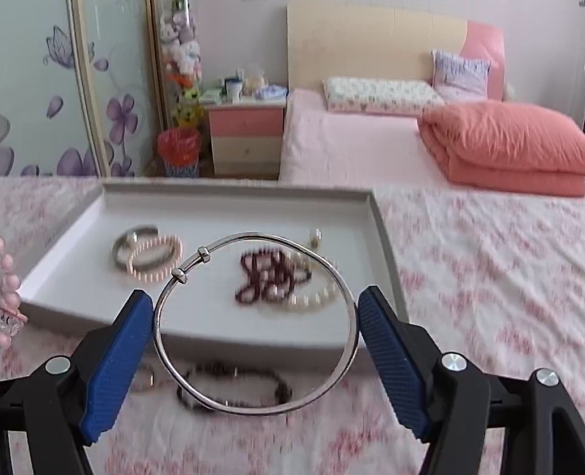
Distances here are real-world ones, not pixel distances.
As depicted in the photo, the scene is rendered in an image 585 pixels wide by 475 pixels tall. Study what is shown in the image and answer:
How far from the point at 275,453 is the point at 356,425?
5.2cm

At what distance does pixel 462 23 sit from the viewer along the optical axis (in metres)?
1.739

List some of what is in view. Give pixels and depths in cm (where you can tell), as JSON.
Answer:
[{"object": "silver bangle", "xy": [254, 321]}, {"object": "flowered wardrobe", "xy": [3, 33], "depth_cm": 72.1}, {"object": "folded coral quilt", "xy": [513, 153], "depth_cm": 98.3}, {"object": "bed", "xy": [359, 141], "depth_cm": 138.5}, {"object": "nightstand", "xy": [245, 135], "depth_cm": 193.2}, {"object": "grey tray", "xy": [381, 232], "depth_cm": 31.8}]

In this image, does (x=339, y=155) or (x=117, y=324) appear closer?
(x=117, y=324)

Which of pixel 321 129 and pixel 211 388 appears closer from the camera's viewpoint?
pixel 211 388

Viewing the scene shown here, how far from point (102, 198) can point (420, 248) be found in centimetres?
36.9

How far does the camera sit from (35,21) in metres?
0.862

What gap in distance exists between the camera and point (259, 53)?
196.4 cm

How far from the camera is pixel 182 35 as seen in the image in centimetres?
173.2

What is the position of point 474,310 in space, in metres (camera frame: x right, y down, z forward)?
(0.158, 0.066, 0.270)

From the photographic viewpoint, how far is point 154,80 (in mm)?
1989

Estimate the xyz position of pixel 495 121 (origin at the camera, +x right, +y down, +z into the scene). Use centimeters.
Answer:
(72.1, -38.0, 102.9)

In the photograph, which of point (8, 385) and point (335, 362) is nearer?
point (8, 385)

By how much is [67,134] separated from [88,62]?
35.1 centimetres

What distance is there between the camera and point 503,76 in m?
1.862

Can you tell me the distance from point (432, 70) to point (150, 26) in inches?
72.00

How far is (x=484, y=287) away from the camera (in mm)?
293

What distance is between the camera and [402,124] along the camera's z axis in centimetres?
157.4
